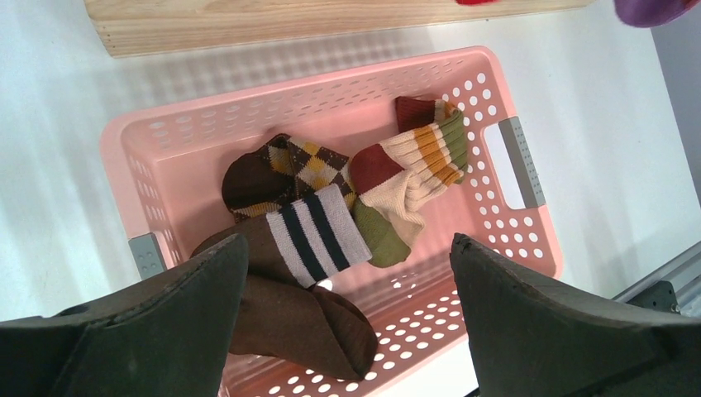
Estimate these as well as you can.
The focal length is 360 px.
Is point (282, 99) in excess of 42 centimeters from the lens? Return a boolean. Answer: False
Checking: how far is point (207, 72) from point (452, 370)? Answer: 35.7 centimeters.
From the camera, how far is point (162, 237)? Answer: 22.0 centimeters.
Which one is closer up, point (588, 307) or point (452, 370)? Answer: Point (588, 307).
